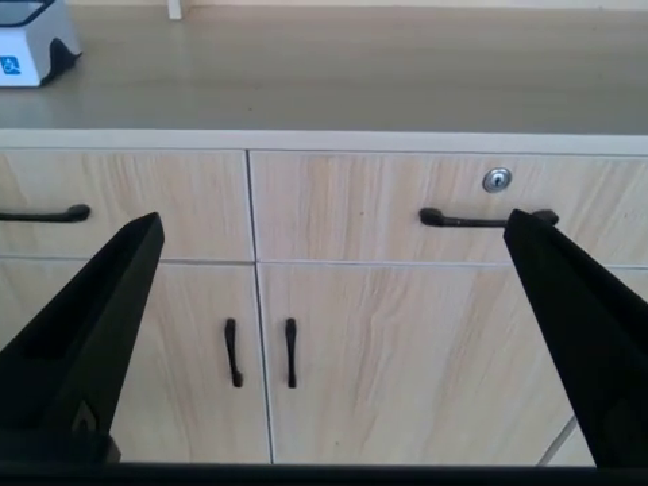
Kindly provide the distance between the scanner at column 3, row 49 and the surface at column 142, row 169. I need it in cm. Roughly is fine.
19 centimeters.
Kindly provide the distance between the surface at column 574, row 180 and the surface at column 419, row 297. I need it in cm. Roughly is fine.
20 centimeters.
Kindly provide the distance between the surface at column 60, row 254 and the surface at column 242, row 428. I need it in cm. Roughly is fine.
41 centimeters.
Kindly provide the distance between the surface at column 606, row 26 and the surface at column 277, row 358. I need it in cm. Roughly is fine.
72 centimeters.
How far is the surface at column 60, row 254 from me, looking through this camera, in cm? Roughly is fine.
46 centimeters.
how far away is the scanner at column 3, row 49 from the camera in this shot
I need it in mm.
411 millimeters.
